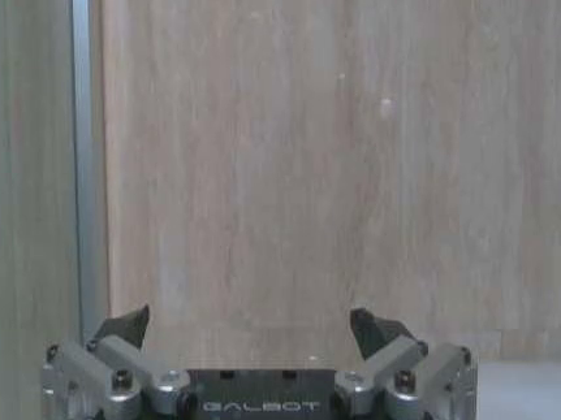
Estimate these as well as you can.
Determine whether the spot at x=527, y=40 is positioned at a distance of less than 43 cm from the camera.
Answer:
no
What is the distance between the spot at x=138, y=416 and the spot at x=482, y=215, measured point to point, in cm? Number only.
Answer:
59.7
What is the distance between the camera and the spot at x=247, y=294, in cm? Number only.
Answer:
61.9
